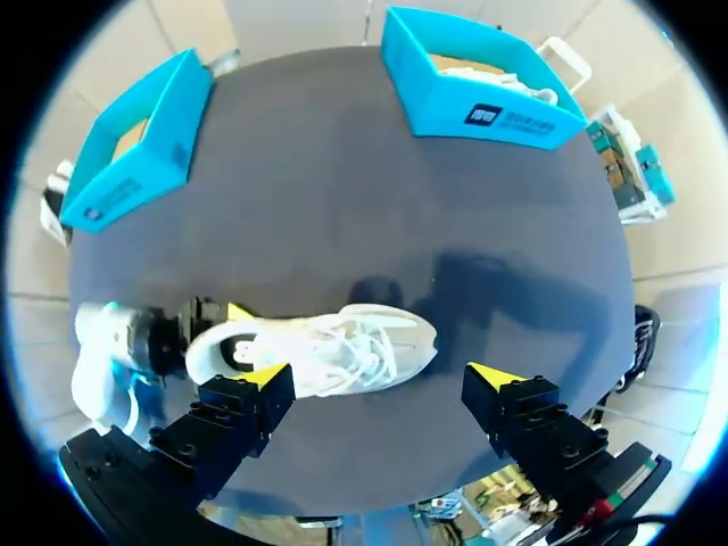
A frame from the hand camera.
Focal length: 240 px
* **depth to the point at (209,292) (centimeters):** 29
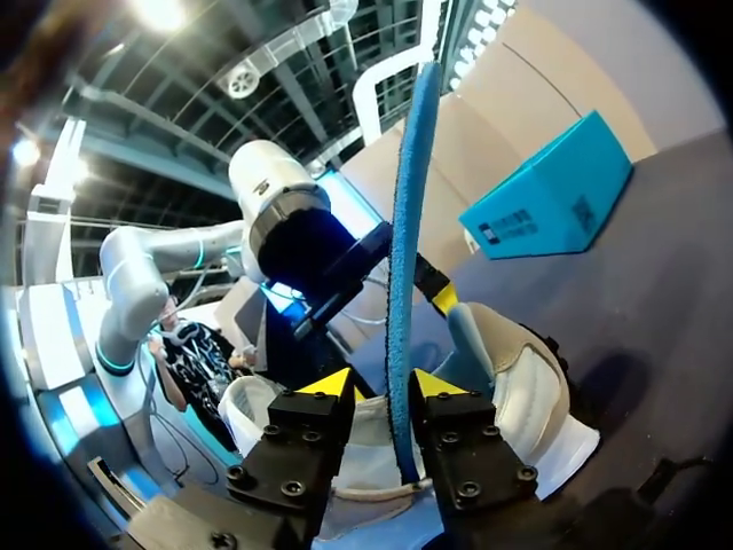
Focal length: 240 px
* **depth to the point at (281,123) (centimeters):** 435
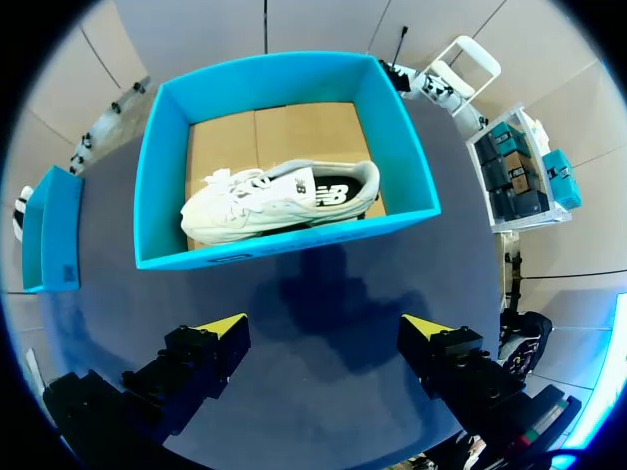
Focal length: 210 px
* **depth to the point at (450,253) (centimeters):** 37
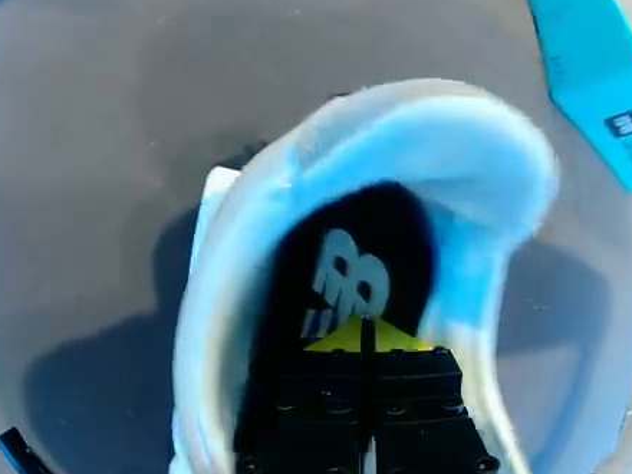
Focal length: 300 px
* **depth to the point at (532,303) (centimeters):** 21
